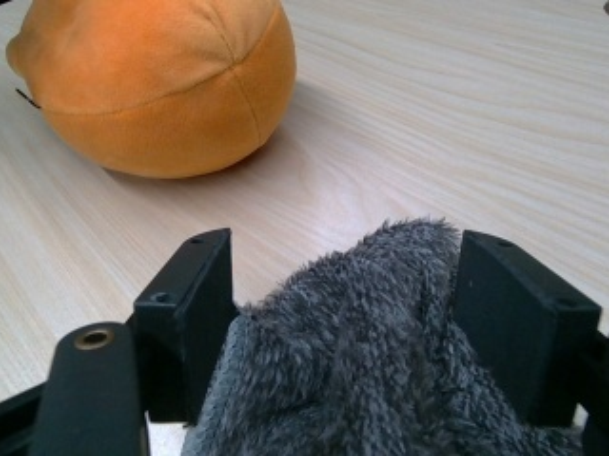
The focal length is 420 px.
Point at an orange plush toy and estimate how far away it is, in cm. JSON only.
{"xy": [160, 76], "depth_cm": 16.7}
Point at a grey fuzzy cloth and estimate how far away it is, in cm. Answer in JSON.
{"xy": [351, 377], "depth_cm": 11.0}
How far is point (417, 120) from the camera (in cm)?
24.1
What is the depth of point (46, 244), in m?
0.212
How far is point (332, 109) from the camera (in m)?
0.258
